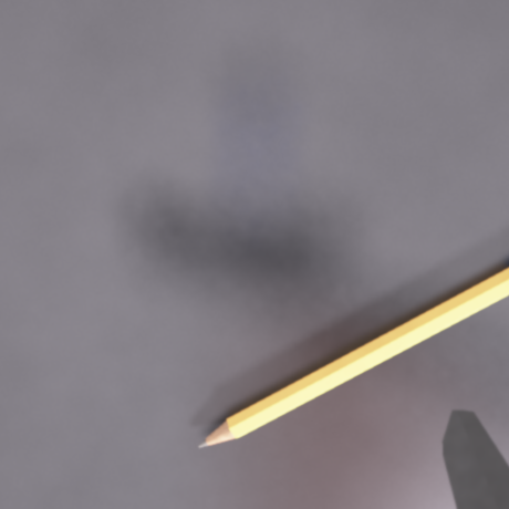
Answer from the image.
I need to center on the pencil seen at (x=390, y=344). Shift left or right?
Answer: right
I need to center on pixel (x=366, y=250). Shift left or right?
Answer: right
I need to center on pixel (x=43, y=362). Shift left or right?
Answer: left
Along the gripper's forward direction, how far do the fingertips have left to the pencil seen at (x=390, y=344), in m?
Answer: 0.092 metres
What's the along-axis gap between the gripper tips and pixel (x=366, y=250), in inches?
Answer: 4.4 inches
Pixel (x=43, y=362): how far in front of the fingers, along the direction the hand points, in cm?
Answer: 10.0 centimetres
